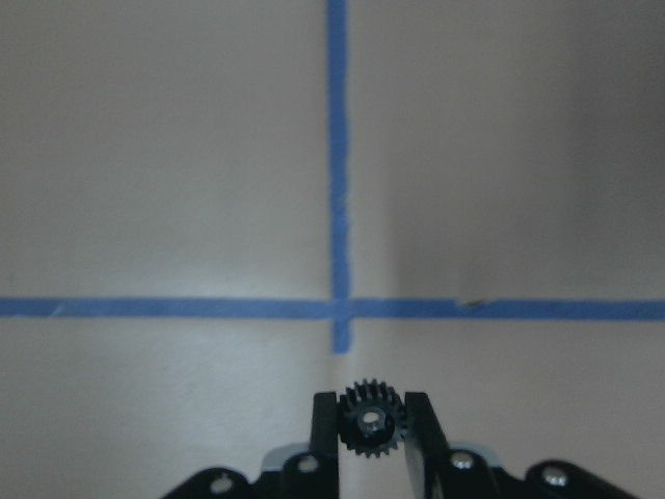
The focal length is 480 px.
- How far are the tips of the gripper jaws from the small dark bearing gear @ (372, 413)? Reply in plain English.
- From the fingertips, the distance to the small dark bearing gear @ (372, 413) comes to 9mm.
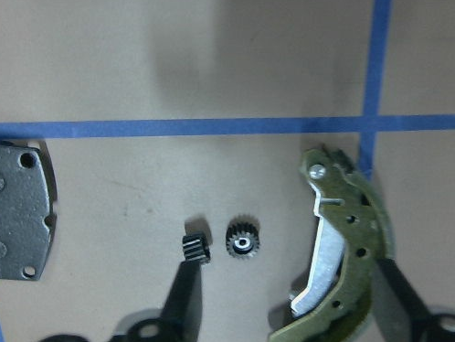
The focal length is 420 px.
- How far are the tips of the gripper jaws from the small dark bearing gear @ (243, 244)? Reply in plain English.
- From the fingertips, the distance to the small dark bearing gear @ (243, 244) comes to 107mm.
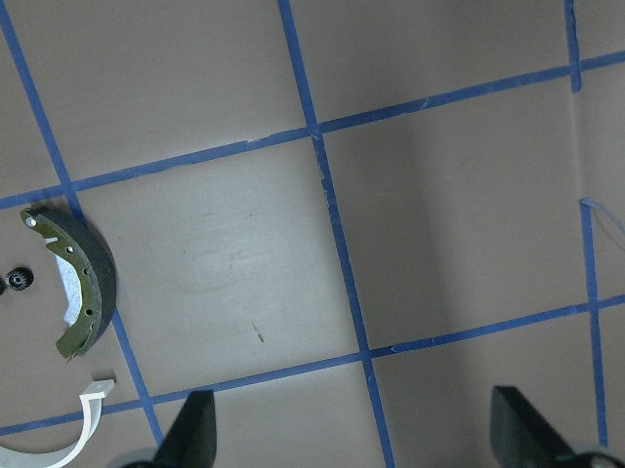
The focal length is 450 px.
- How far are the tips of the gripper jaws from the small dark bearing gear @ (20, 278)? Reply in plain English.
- From the fingertips, the distance to the small dark bearing gear @ (20, 278) comes to 411mm.
